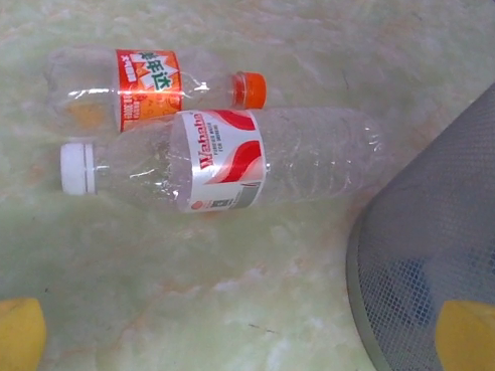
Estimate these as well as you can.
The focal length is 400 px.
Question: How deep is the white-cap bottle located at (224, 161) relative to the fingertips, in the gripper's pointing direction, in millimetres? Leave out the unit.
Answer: 144

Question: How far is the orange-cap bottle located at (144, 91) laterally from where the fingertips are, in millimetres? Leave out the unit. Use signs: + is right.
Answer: -64

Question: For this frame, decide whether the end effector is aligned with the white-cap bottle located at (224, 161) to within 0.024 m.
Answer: no

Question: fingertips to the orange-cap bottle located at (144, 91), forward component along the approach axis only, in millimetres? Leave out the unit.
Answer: 184

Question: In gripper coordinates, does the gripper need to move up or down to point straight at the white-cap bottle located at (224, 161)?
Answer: down

